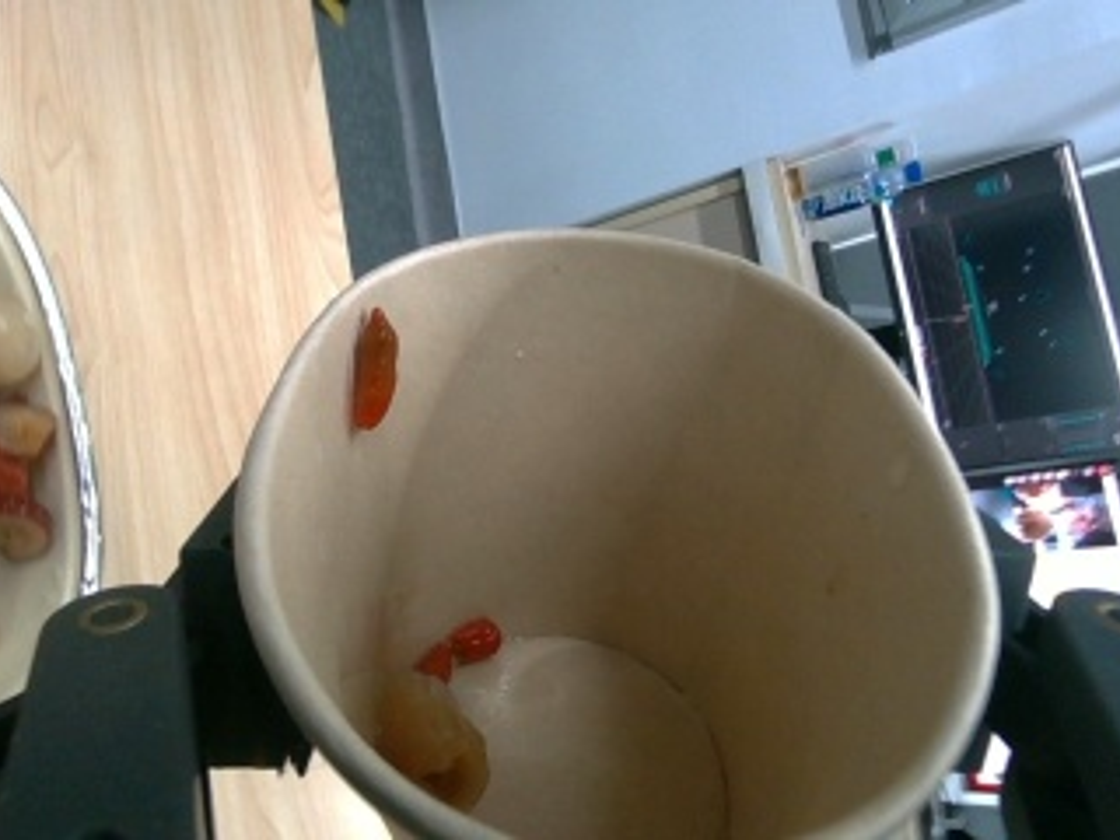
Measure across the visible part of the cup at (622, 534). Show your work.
Actual size ≈ 7.1 cm
Edges: (236, 531), (981, 537)
Size in pixels = sqrt((981 - 236)^2 + (537 - 531)^2) = 745 px
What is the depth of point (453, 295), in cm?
10.1
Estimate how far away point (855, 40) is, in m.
1.24
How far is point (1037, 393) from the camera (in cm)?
147.4
